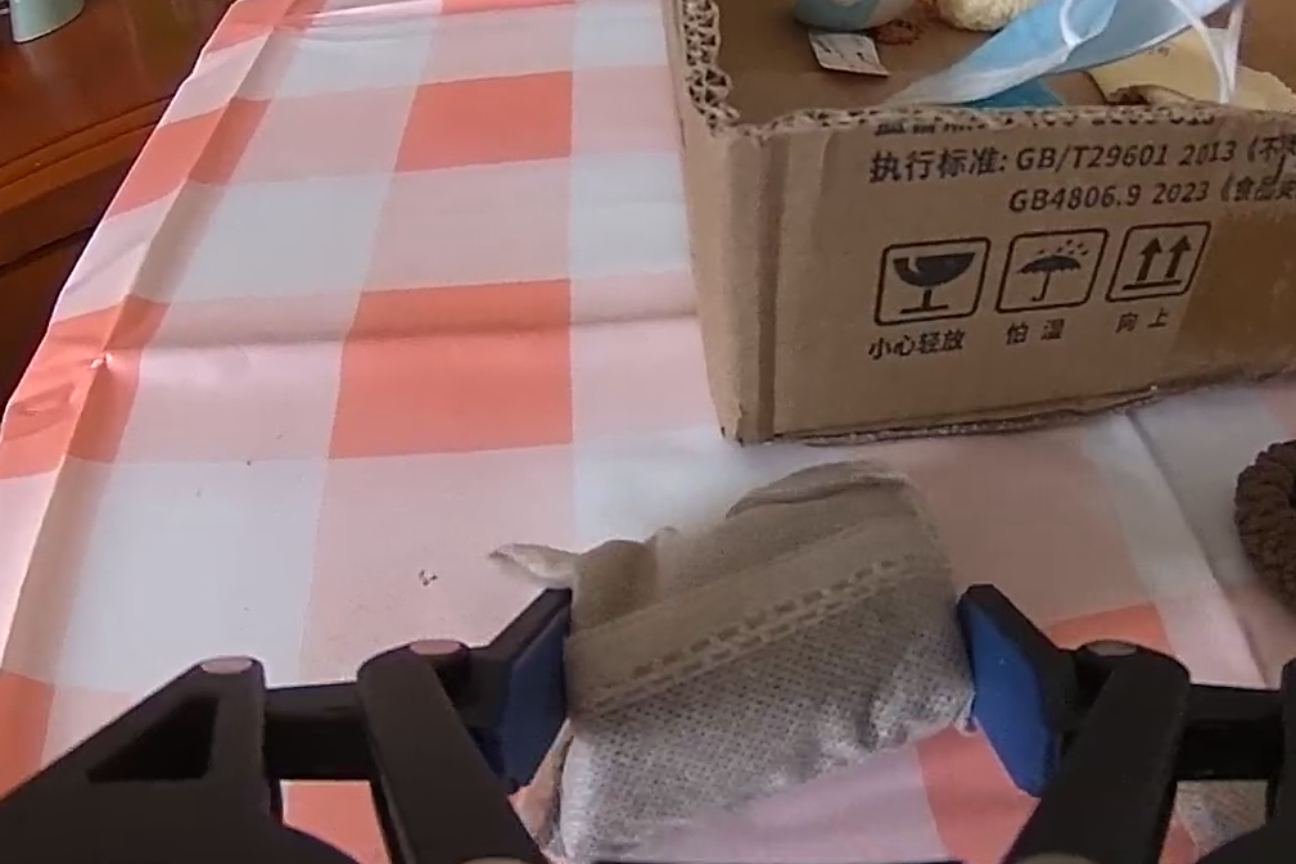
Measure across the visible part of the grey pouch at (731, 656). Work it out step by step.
Real span ≈ 4.3 cm
Edges: (698, 529), (767, 794)
Span in the image = sqrt((767 - 698)^2 + (794 - 529)^2) = 274 px
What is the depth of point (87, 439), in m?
0.184
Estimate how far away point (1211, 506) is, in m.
0.194
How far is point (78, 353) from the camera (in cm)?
20.4
